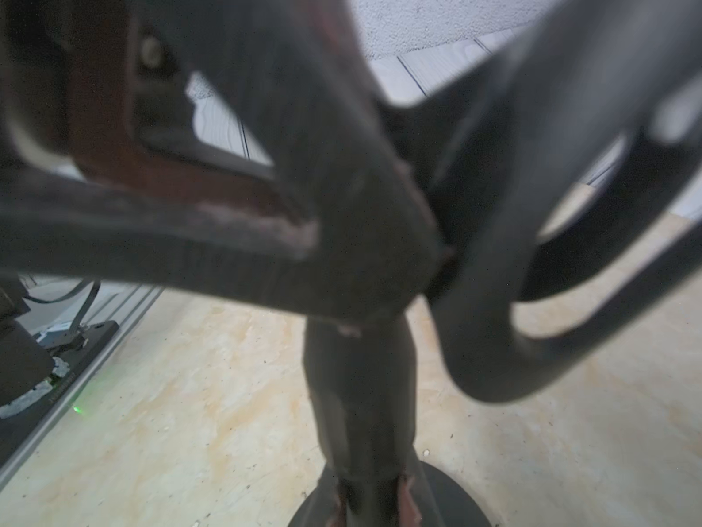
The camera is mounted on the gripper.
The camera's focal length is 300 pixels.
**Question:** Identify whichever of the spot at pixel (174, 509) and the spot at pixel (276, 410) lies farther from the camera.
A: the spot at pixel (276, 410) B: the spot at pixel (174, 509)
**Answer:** A: the spot at pixel (276, 410)

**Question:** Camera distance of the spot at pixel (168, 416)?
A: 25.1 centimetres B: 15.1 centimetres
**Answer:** A: 25.1 centimetres

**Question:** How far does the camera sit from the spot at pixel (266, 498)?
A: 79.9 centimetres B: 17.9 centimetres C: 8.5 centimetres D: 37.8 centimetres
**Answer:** B: 17.9 centimetres

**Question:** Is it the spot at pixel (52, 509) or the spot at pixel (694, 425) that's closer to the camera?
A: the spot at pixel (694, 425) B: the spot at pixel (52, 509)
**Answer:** A: the spot at pixel (694, 425)

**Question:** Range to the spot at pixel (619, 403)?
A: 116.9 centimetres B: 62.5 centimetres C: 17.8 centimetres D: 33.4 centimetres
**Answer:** C: 17.8 centimetres

